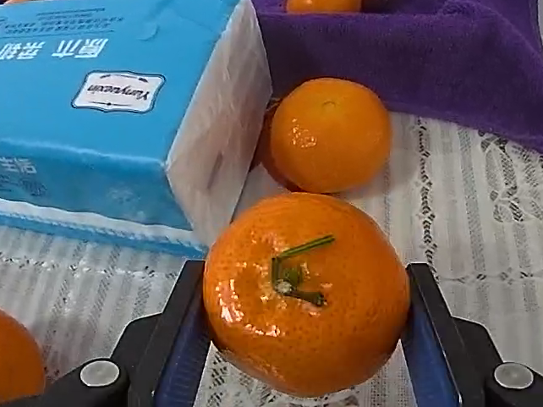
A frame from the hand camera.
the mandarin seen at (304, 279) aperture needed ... 4.1cm
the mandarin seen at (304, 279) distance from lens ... 9.3cm
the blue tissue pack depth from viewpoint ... 14.0cm
